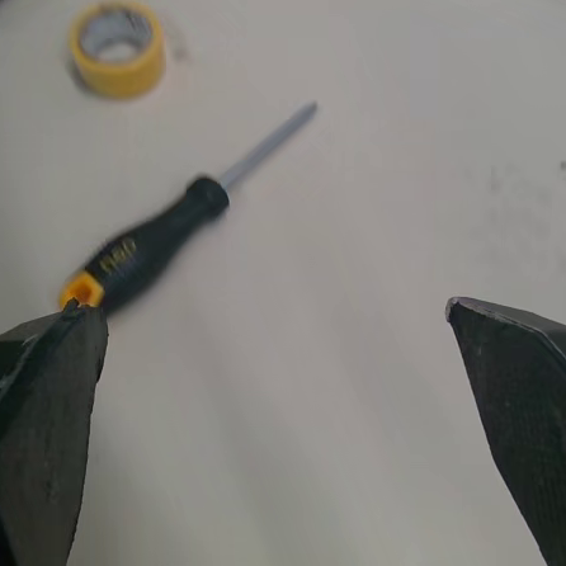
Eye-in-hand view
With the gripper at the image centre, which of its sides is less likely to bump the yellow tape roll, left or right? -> right
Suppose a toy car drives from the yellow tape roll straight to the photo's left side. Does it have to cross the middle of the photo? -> no
